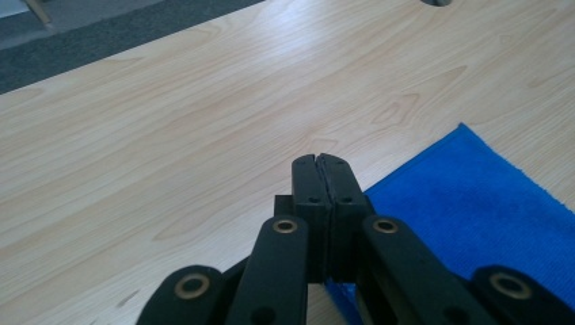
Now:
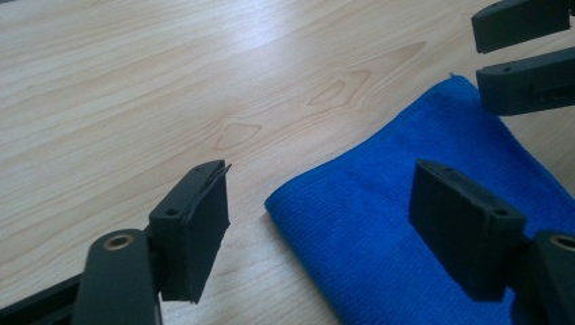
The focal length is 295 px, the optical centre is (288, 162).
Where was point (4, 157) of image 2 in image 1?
[170, 163]
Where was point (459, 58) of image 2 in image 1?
[495, 80]
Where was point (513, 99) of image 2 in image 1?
moved
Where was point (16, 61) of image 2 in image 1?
[161, 91]
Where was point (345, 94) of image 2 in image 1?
[399, 114]
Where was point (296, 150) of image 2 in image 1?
[364, 160]
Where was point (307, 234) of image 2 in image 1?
hidden
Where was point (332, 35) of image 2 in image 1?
[388, 62]
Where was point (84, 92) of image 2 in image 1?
[210, 114]
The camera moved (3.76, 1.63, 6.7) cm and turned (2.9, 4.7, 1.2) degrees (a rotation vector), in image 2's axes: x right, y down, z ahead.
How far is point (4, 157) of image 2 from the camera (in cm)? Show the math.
In image 1: (170, 163)
Lens distortion: small
Without the rotation = (170, 163) rotated by (-2.9, -4.7, -1.2) degrees = (141, 181)
Disparity in x = 141 - 4 = 137 px
Pixels from centre = 141 - 288 = -147 px
Depth = (focal length × move right - pixels from centre × move ahead) / disparity = (295 × 3.76 - (-147) × 6.7) / 137 = (1109.2 - (-984.9)) / 137 = 2094.1 / 137 = 15.3 cm
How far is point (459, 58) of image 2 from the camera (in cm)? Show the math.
In image 1: (495, 80)
Lens distortion: small
Without the rotation = (495, 80) rotated by (-2.9, -4.7, -1.2) degrees = (457, 96)
Disparity in y = 96 - 58 = 38 px
Pixels from centre = 96 - 162 = -66 px
Depth = (focal length × move down - pixels from centre × move ahead) / disparity = (295 × 1.63 - (-66) × 6.7) / 38 = (480.85 - (-442.2)) / 38 = 923.05 / 38 = 24.3 cm
